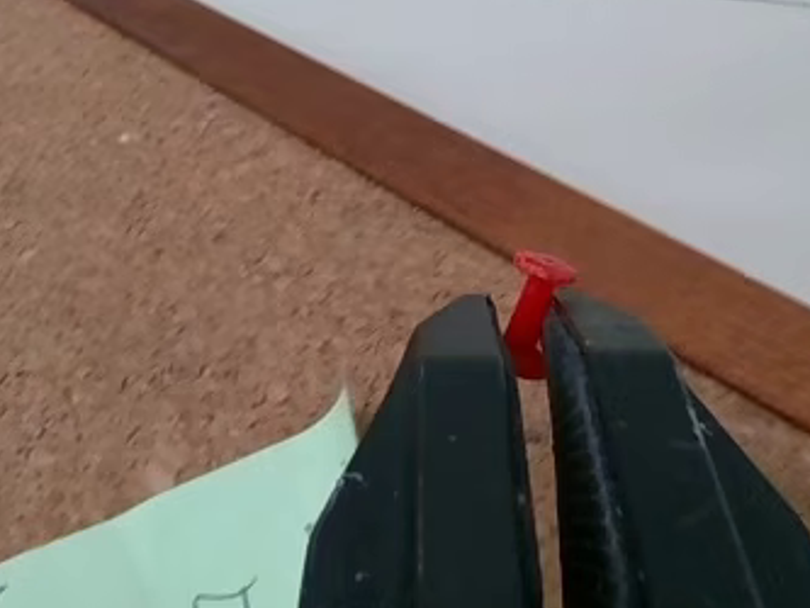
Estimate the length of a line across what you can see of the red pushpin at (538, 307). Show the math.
True size ≈ 1.4 cm
Edge pixels: (530, 377), (545, 256)
Size in pixels = √((545 − 530)² + (377 − 256)²) = 122 px
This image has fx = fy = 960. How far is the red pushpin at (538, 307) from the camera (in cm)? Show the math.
Distance from the camera = focal length × true size / size in pixels = 960 × 1.4 / 122 = 11.0 cm
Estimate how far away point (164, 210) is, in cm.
17.8
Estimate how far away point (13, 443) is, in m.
0.146
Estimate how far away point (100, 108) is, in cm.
20.5
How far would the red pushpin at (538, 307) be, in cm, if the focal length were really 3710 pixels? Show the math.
Distance from the camera = focal length × true size / size in pixels = 3710 × 1.4 / 122 = 42.6 cm
